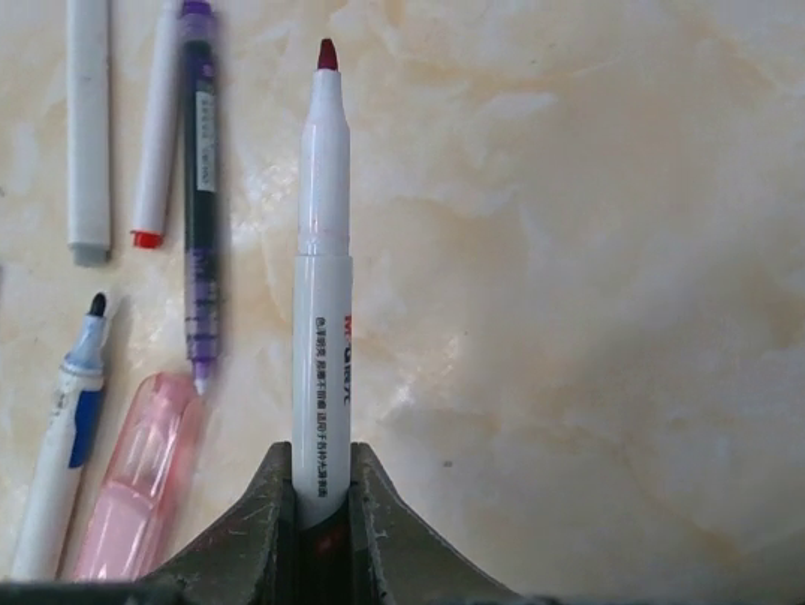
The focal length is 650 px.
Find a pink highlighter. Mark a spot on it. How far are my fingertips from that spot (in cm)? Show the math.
Where the fingertips would meet: pixel (328, 453), depth ~ 14.9 cm
Pink highlighter: pixel (153, 457), depth ~ 20.3 cm
Forward = object depth - fingertip depth = 20.3 - 14.9 = 5.4 cm
Right of the fingertips ~ -5.6 cm
Down from the fingertips ~ 0.9 cm
Distance = sqrt(forward**2 + right**2 + down**2) = sqrt(5.4**2 + (-5.6)**2 + 0.9**2) = 7.8 cm
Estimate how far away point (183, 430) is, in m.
0.202
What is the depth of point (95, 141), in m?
0.211
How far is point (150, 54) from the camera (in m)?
0.210
